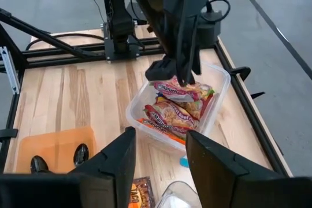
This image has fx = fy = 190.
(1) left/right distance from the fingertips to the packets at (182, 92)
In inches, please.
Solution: Close to 3.4 in to the right.
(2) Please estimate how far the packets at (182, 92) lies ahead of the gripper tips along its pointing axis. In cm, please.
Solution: Close to 37.6 cm.
